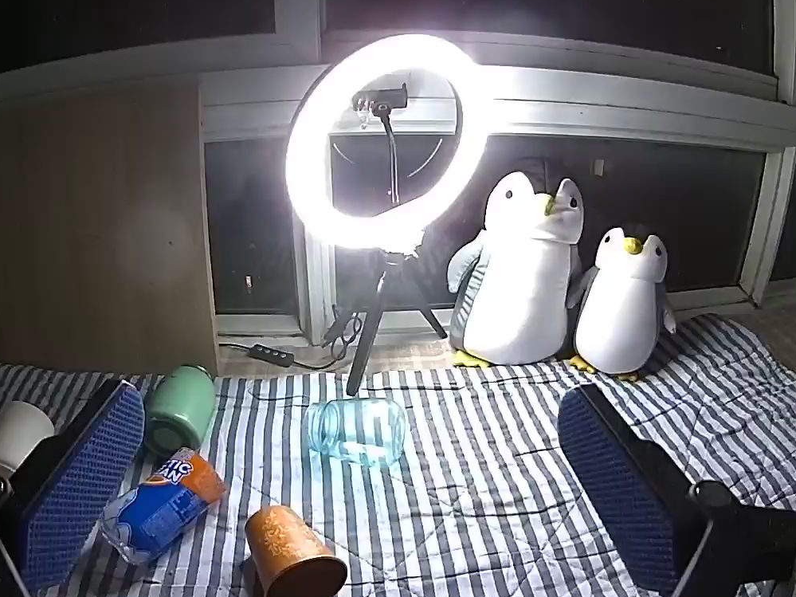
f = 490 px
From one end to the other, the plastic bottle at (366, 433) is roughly 117 millimeters.
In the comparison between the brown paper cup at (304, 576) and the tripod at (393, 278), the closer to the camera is the brown paper cup.
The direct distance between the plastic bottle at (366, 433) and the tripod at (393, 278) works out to 219 millimeters.
